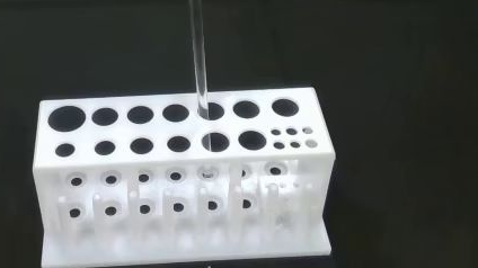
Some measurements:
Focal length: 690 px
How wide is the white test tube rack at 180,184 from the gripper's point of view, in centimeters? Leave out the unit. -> 13.2
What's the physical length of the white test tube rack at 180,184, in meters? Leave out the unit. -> 0.226
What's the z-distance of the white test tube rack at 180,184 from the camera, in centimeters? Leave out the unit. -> 55.0
